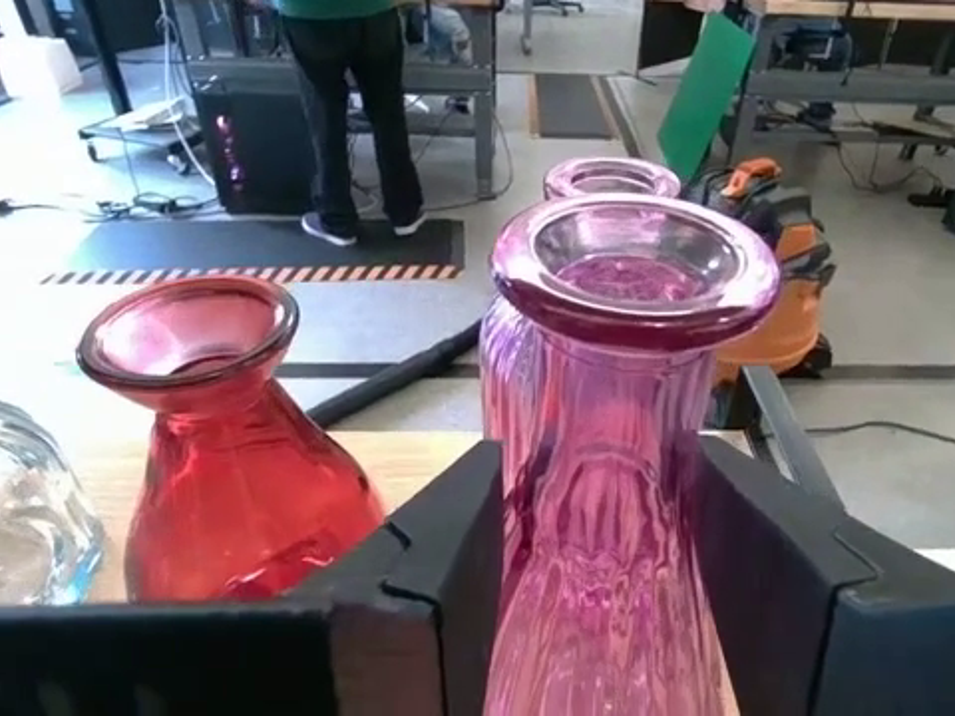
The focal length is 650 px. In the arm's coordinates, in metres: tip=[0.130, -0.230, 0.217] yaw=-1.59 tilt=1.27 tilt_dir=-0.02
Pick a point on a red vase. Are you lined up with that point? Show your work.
Red vase: at (217, 448)
Spot straight below the gripper: (600, 467)
Gap right in the image ~ -0.080 m
Gap up in the image ~ 0.023 m
Image right, in the arm's axes = (cos(yaw), sin(yaw)) = (cos(-1.59), sin(-1.59)) = (-0.019, -1.000)
Image up, in the arm's axes = (-sin(yaw), cos(yaw)) = (1.000, -0.019)
Move = gap right * image right + gap up * image up = -0.080 * (-0.019, -1.000) + 0.023 * (1.000, -0.019) = (0.025, 0.080) m
Target = tip + move = (0.130, -0.230) + (0.025, 0.080) = (0.155, -0.150) m
Length of the move = sqrt(0.025**2 + 0.080**2) = 0.084 m
Lined up (within 0.02 m)? 0.084 >= 0.02, so no
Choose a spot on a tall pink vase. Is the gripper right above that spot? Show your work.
Tall pink vase: at (621, 398)
Spot straight below the gripper: (600, 467)
Gap right in the image ~ 0.001 m
Gap up in the image ~ -0.006 m (measured parallel to the ground, though from here the point appears above the landing spot)
Image right, in the arm's axes = (cos(yaw), sin(yaw)) = (cos(-1.59), sin(-1.59)) = (-0.019, -1.000)
Image up, in the arm's axes = (-sin(yaw), cos(yaw)) = (1.000, -0.019)
Move = gap right * image right + gap up * image up = 0.001 * (-0.019, -1.000) + (-0.006) * (1.000, -0.019) = (-0.006, -0.001) m
Target = tip + move = (0.130, -0.230) + (-0.006, -0.001) = (0.124, -0.231) m
Length of the move = sqrt((-0.006)**2 + (-0.001)**2) = 0.006 m
Lined up (within 0.02 m)? 0.006 < 0.02, so yes
